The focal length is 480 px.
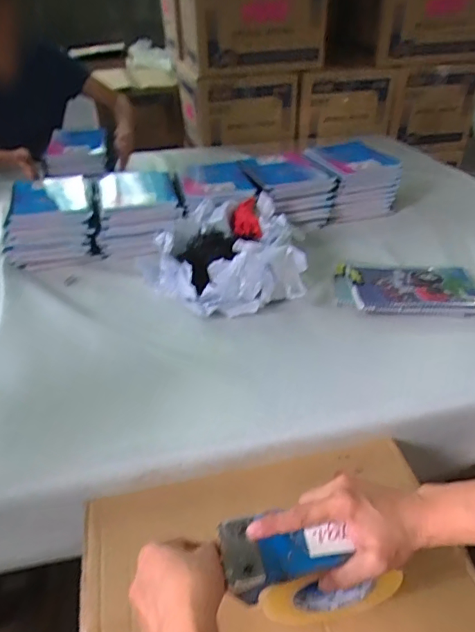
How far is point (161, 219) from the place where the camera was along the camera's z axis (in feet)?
3.320

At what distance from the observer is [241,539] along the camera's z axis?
417 millimetres

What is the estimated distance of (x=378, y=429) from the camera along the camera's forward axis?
2.228ft

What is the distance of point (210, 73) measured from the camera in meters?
1.595

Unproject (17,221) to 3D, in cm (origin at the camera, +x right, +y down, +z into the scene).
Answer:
(-43.5, -18.7, 95.5)

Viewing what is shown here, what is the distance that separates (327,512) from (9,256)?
2.826ft

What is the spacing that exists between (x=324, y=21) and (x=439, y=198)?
0.751m

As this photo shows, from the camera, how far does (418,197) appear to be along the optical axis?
1354mm

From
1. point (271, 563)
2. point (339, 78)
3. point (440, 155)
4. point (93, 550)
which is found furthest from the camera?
point (440, 155)

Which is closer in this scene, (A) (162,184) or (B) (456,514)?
(B) (456,514)

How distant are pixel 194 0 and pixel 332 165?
81.0 cm

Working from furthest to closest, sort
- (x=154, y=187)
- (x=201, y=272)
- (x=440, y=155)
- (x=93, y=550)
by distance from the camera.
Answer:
(x=440, y=155) → (x=154, y=187) → (x=201, y=272) → (x=93, y=550)

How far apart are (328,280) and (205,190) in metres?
0.336

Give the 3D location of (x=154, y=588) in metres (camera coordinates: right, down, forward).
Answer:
(-0.059, 0.193, 0.342)

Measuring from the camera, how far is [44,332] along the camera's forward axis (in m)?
0.841

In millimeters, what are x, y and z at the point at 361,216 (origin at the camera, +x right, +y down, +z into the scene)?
(308, -248, 1197)

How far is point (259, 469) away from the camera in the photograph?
61.1 centimetres

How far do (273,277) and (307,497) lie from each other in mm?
438

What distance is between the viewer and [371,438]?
0.667 meters

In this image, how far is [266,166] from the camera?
1200mm

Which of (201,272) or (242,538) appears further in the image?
(201,272)

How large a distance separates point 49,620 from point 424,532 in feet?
4.047

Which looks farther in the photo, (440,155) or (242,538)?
(440,155)
